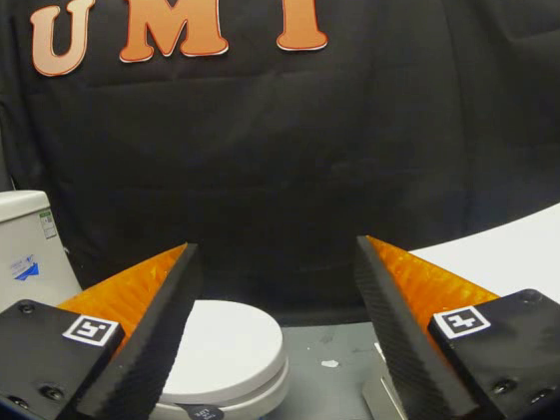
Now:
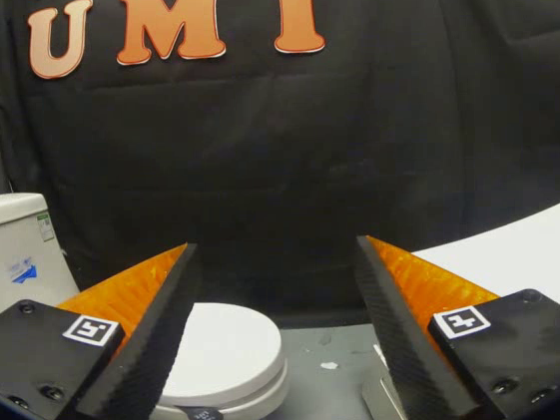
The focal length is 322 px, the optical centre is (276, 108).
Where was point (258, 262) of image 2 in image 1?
[259, 260]
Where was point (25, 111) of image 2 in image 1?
[27, 109]
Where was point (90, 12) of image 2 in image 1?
[92, 10]
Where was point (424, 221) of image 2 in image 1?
[425, 221]
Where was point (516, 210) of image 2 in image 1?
[517, 209]
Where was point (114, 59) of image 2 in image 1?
[116, 56]
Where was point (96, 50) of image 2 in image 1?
[98, 48]
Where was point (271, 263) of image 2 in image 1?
[272, 261]
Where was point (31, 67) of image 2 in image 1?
[33, 65]
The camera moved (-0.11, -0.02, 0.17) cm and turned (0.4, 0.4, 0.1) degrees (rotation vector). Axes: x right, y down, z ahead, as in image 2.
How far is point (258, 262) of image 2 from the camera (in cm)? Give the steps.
Same point in image 1: (259, 260)
Lens distortion: too large to triangulate
Depth by eye ≈ 109.2 cm
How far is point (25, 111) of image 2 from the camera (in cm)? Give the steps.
Same point in image 1: (27, 109)
Lens distortion: too large to triangulate
Depth by eye ≈ 107.5 cm
